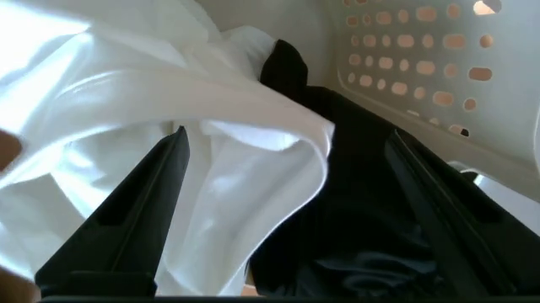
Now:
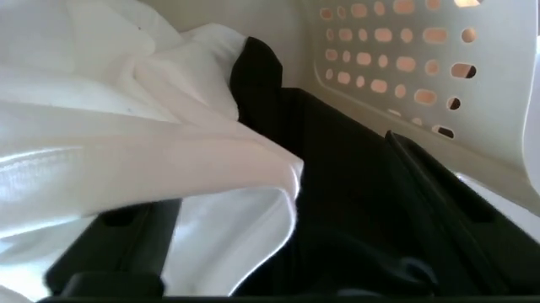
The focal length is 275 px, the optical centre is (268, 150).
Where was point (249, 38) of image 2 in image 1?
[278, 40]
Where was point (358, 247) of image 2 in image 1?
[376, 217]
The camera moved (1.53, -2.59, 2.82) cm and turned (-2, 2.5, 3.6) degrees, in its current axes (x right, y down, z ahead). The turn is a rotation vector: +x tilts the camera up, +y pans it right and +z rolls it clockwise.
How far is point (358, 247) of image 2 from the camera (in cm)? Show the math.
In image 1: (376, 217)
Lens distortion: small
Without the rotation = (376, 217) rotated by (2, -2.5, -3.6) degrees = (365, 200)
Shift in y = 200 − 247 = -47 px
Pixels from centre = 200 − 150 = 50 px
Depth = (focal length × move down − pixels from centre × move ahead) ÷ shift = (275 × (-2.59) − 50 × 2.82) ÷ (-47) = (-712.25 − 141) ÷ (-47) = -853.25 ÷ (-47) = 18.2 cm
